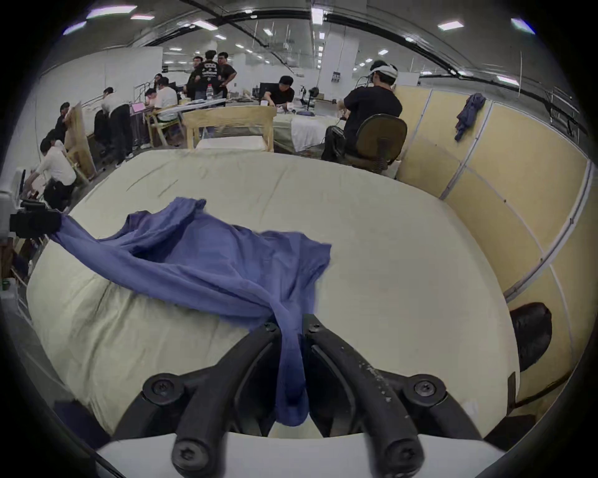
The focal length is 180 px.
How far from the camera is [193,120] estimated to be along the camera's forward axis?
2.167 ft

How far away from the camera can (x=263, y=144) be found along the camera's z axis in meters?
1.040

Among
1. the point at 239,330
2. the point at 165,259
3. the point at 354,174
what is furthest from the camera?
the point at 354,174

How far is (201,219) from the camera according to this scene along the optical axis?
0.385 m

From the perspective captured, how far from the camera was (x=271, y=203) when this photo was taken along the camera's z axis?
0.513 metres

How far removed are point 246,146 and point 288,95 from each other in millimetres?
2298

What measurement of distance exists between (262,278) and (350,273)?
0.196m

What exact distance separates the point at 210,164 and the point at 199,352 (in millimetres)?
708

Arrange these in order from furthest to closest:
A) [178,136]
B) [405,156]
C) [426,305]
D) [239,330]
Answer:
1. [178,136]
2. [405,156]
3. [426,305]
4. [239,330]

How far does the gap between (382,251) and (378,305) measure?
167mm

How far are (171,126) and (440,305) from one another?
3.953 meters

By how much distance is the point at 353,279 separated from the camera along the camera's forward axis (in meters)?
0.371

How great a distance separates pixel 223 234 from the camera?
35.4 centimetres

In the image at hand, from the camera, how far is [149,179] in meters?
0.546

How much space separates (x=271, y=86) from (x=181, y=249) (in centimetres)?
317.2

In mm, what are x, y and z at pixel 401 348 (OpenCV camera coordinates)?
(203, 215, 268)

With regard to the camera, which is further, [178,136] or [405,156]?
[178,136]

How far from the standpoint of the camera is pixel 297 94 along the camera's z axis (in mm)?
4565

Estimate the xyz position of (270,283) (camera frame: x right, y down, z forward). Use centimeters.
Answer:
(-4.9, 7.6, 29.9)

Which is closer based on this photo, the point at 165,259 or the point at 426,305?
the point at 165,259

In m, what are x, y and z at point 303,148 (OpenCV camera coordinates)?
(0.042, -0.952, 1.692)

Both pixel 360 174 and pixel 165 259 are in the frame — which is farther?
pixel 360 174

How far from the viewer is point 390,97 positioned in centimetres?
97.8
